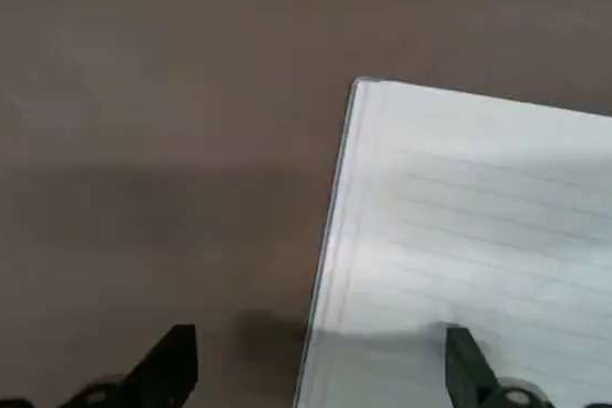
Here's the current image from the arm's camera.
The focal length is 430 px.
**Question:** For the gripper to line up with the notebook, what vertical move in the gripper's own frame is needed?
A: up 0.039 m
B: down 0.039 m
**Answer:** A

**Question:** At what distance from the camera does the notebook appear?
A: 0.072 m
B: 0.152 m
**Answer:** B

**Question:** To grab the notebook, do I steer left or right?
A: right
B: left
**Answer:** A

